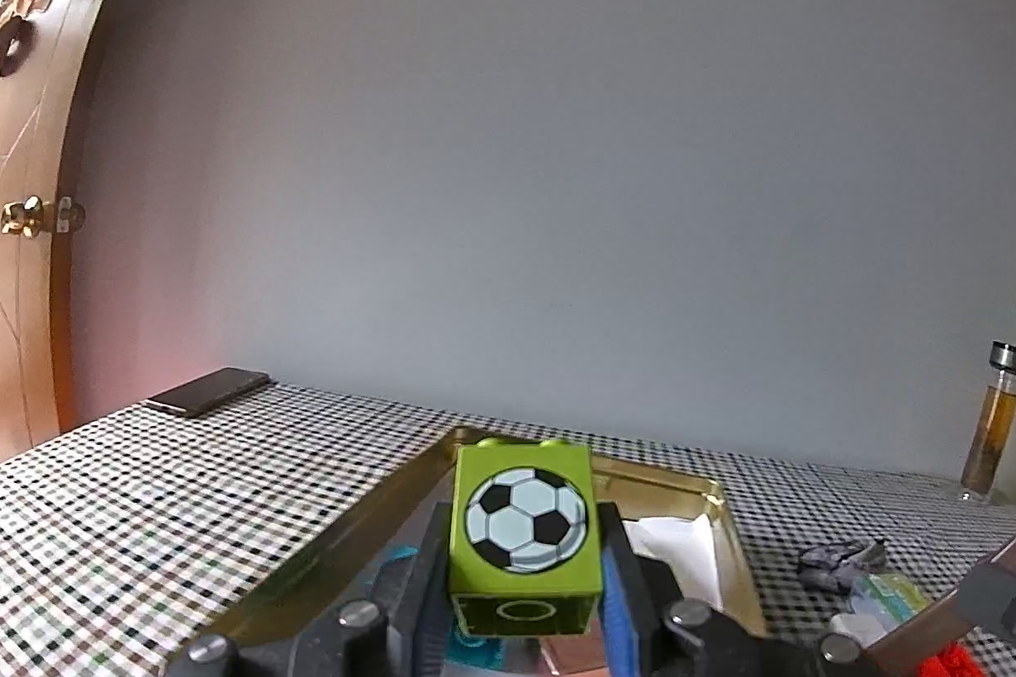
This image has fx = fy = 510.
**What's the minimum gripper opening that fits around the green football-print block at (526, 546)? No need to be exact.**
~3 centimetres

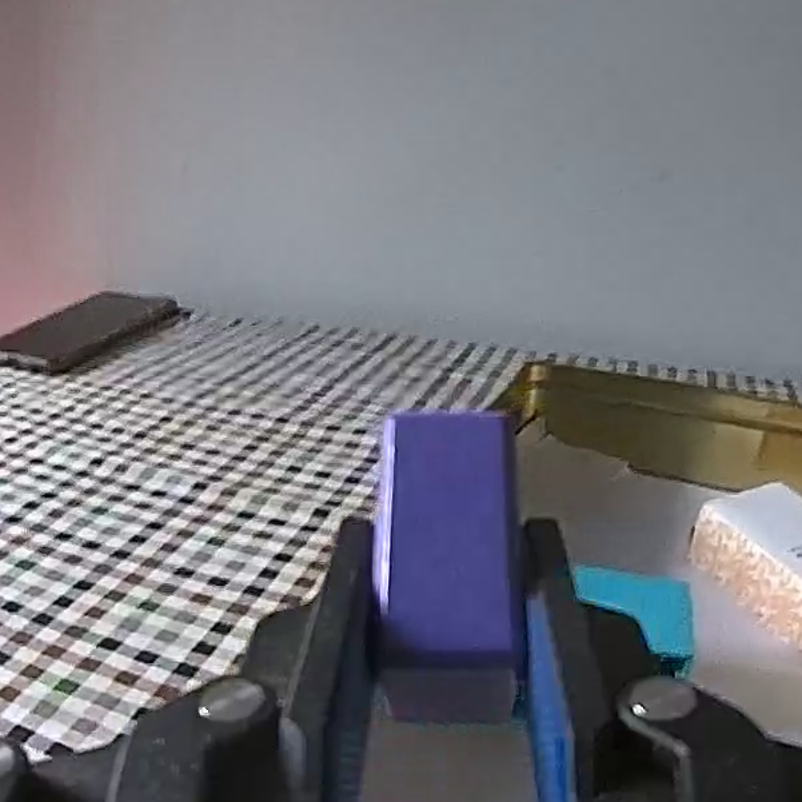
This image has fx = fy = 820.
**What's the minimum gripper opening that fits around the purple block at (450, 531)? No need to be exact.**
~2 centimetres

